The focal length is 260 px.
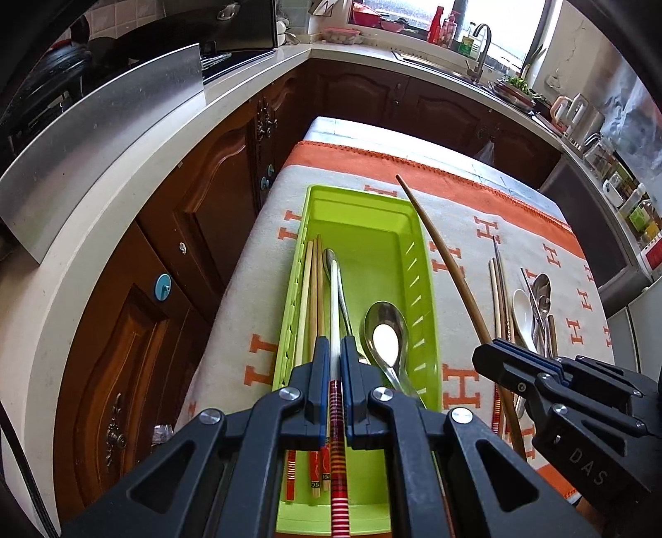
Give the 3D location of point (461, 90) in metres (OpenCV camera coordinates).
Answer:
(0.457, -0.660, 0.605)

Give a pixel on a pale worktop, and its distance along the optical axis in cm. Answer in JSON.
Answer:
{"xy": [137, 174], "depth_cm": 17.0}

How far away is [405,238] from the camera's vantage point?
26.6 cm

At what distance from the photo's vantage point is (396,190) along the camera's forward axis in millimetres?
332

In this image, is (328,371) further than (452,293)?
No

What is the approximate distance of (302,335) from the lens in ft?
0.675

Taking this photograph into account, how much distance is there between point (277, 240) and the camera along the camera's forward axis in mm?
261

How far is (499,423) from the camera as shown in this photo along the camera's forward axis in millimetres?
183

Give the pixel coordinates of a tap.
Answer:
(480, 68)

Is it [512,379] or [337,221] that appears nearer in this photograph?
[512,379]

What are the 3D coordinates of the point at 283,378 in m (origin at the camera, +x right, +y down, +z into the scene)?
(-0.032, 0.067, 0.165)

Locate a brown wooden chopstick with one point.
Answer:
(439, 236)

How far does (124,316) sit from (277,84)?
1.944ft

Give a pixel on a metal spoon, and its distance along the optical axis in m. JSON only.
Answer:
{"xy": [385, 331], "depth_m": 0.210}

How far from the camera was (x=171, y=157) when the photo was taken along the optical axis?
21.3 cm

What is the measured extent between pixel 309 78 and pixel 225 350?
909mm

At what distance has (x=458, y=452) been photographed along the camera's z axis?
0.052 metres

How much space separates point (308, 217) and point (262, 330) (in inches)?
4.52

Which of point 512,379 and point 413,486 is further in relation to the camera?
point 512,379

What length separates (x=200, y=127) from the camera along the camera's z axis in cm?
24.5

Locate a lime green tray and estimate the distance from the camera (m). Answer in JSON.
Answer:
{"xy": [368, 199], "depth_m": 0.256}

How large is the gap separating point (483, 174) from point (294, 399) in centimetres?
54.6
